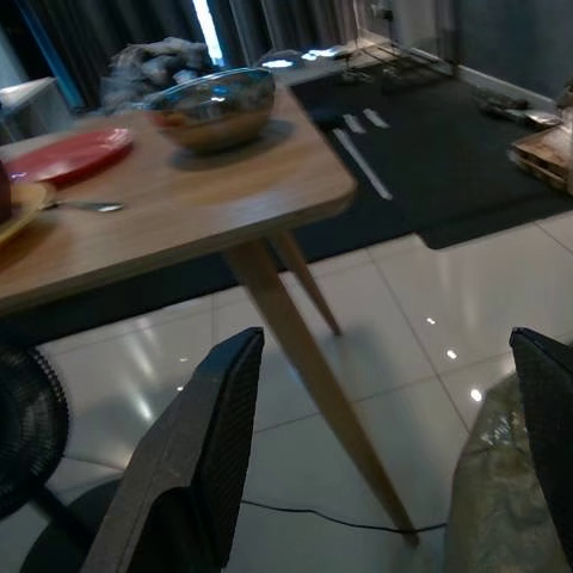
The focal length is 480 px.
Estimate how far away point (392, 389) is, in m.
1.14
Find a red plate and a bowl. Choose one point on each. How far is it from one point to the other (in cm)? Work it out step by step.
Red plate: at (73, 155), depth ≈ 73.0 cm
Bowl: at (216, 112), depth ≈ 56.3 cm
Offset in the image plane ≈ 26.0 cm
Depth offset = 73.0 - 56.3 = 16.7 cm
Total distance = √(offset in the image plane² + depth offset²) = √(26.0² + 16.7²) = 30.9 cm
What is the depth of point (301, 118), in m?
0.65
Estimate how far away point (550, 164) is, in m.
1.69
